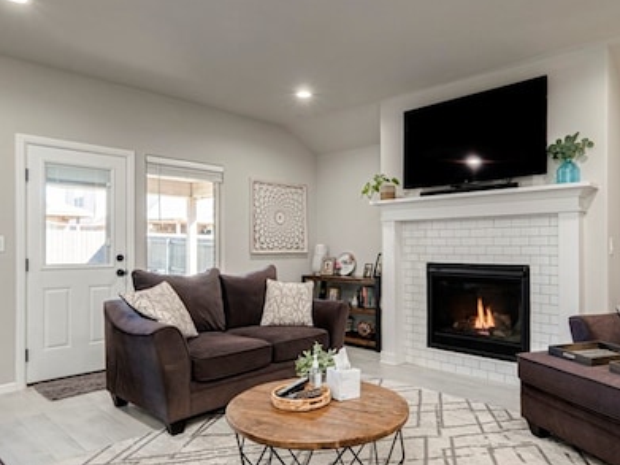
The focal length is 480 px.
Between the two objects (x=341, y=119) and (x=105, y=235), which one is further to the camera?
(x=341, y=119)

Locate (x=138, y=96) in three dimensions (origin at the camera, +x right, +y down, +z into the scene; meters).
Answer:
(-1.61, -1.28, 4.73)

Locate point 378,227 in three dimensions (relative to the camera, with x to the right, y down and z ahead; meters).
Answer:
(0.81, -0.05, 5.54)

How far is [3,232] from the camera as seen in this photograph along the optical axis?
3.93 meters

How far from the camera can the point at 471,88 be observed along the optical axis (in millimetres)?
4129

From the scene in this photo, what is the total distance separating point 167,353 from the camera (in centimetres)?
285

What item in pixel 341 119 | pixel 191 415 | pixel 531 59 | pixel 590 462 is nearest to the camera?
pixel 590 462

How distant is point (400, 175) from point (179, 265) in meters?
2.45

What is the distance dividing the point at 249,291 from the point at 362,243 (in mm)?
2002

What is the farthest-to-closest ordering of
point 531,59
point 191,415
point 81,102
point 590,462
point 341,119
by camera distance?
point 341,119
point 81,102
point 531,59
point 191,415
point 590,462

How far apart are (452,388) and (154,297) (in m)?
2.35

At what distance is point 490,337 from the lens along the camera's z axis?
155 inches

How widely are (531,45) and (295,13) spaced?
5.72 ft

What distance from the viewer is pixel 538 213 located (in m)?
3.61

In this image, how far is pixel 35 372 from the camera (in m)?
4.03

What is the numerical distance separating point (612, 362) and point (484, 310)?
5.78ft

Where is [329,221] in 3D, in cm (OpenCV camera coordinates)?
(26, -13, 610)

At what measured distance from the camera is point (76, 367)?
426 cm

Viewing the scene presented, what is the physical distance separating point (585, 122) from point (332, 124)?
2.79 m

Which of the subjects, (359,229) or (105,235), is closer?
(105,235)

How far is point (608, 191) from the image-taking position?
3.34 metres

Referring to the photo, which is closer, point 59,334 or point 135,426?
point 135,426

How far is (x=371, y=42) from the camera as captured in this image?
350cm
